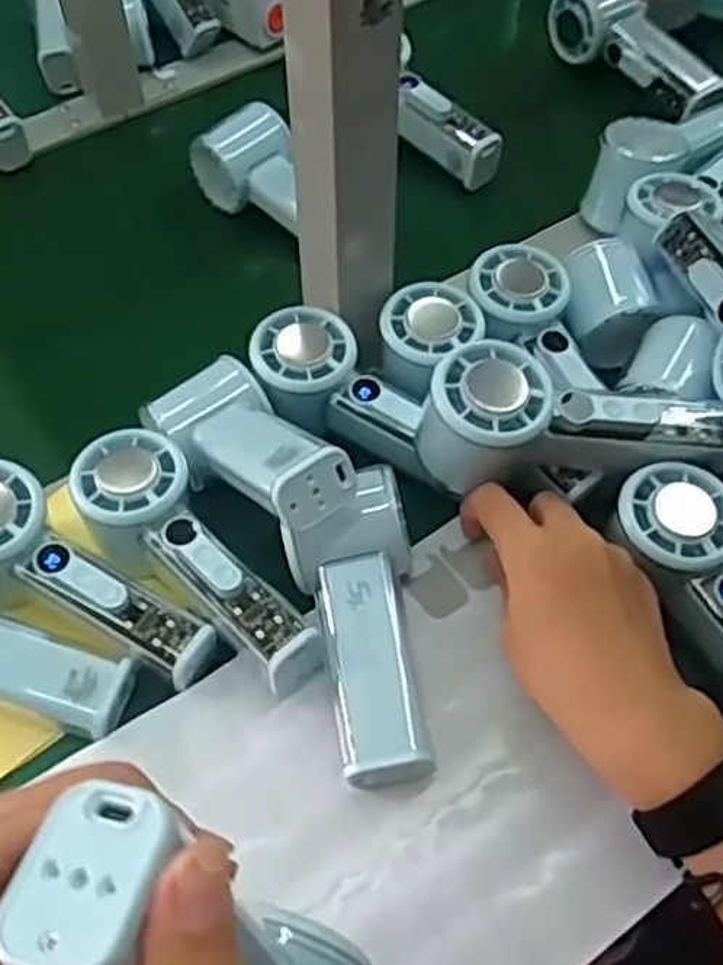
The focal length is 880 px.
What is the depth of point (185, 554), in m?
0.408
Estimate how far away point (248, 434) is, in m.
0.424
